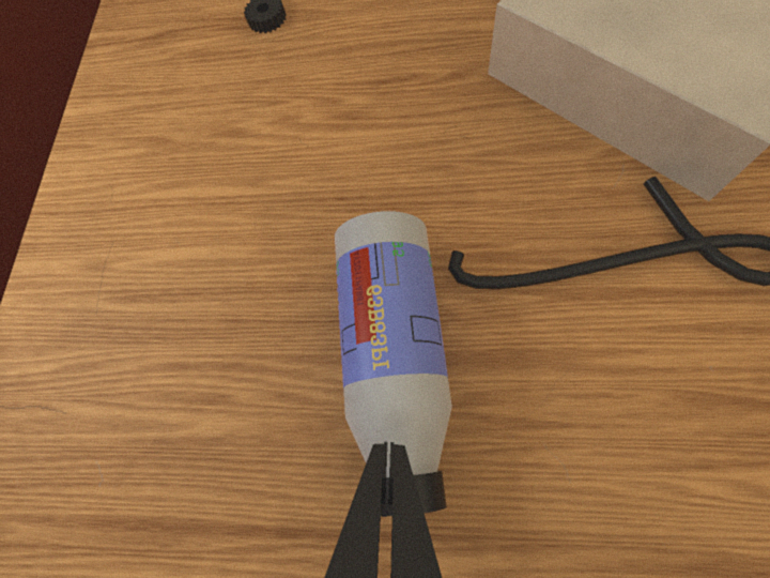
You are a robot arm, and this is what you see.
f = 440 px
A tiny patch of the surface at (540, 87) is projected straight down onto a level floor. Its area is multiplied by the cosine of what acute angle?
90 degrees.
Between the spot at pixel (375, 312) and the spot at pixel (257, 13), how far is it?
246 millimeters.
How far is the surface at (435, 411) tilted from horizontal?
51 degrees.
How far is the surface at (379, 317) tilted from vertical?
84 degrees.
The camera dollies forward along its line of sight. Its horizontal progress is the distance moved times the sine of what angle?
21 degrees.
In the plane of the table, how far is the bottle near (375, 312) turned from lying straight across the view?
85 degrees.
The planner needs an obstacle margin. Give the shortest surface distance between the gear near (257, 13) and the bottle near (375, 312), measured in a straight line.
184 millimeters.
